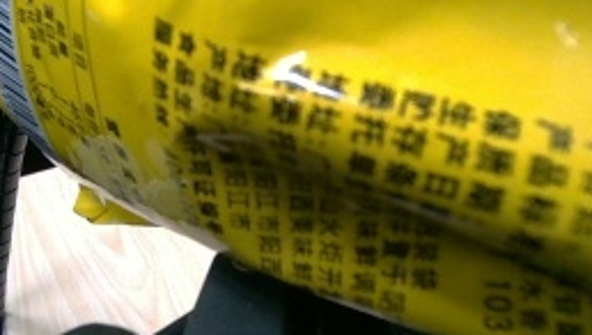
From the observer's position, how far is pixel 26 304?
269 millimetres

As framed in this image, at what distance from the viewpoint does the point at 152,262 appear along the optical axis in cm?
29.7

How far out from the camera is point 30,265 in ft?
0.980

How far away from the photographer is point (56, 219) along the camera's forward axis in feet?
1.117

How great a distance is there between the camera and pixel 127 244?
0.314 metres

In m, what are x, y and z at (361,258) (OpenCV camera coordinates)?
(0.007, 0.010, 0.057)

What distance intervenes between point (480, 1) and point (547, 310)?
0.103 feet

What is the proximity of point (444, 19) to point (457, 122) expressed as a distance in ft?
0.034

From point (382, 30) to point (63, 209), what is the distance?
0.352 meters

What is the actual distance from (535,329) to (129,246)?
0.289 metres

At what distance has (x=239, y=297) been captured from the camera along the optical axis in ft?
0.228

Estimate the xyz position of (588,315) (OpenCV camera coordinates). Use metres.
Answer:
(0.028, 0.014, 0.052)

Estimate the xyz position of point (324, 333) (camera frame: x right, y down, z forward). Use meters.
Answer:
(0.004, 0.027, 0.082)

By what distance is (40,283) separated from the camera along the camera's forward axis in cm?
28.3

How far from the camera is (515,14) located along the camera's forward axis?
47mm

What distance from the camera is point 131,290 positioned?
27.6cm
